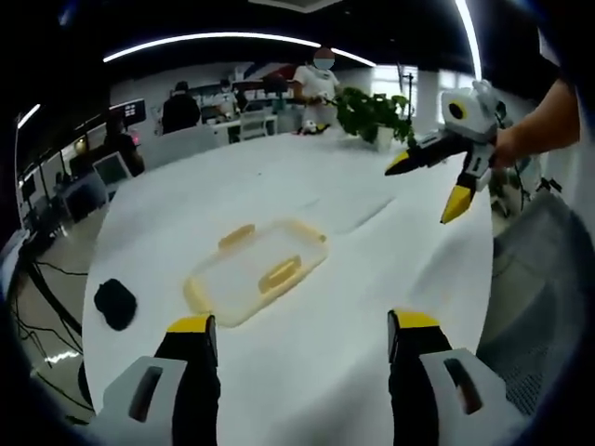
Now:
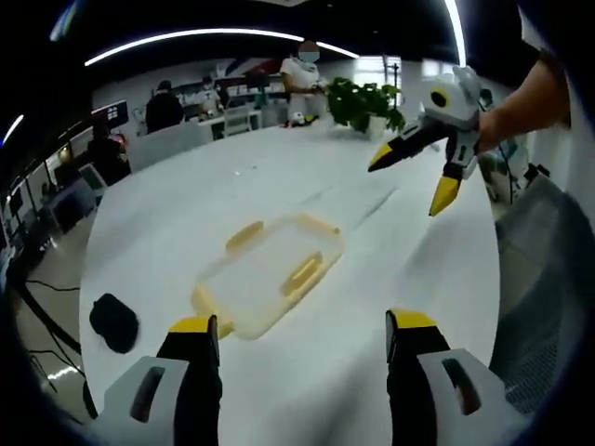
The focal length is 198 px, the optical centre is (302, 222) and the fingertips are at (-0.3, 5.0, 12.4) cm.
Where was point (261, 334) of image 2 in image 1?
[239, 323]
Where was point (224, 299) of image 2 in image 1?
[212, 292]
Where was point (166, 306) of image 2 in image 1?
[163, 293]
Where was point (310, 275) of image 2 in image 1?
[289, 276]
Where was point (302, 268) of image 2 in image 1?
[279, 269]
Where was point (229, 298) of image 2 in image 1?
[216, 291]
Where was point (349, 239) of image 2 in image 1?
[334, 245]
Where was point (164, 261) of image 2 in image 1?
[165, 255]
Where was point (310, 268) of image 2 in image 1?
[288, 269]
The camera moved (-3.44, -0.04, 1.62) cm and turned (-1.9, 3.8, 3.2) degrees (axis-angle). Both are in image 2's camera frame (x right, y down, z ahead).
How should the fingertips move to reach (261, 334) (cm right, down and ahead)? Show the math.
In image 1: (239, 323)
Lens distortion: too large to triangulate
Estimated depth ≈ 16.1 cm
Right of the camera ≈ -3.8 cm
Down from the camera ≈ 10.4 cm
Offset = (right, down, depth) - fingertips = (-3.8, 10.4, 16.1) - (-0.3, 5.0, 12.4) = (-3.5, 5.4, 3.7) cm
Between the fingers? no
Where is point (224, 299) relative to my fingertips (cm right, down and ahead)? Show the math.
In image 1: (212, 292)
Lens distortion: too large to triangulate
Estimated depth ≈ 19.0 cm
Right of the camera ≈ -8.5 cm
Down from the camera ≈ 8.3 cm
Offset = (right, down, depth) - fingertips = (-8.5, 8.3, 19.0) - (-0.3, 5.0, 12.4) = (-8.2, 3.3, 6.6) cm
Between the fingers? no
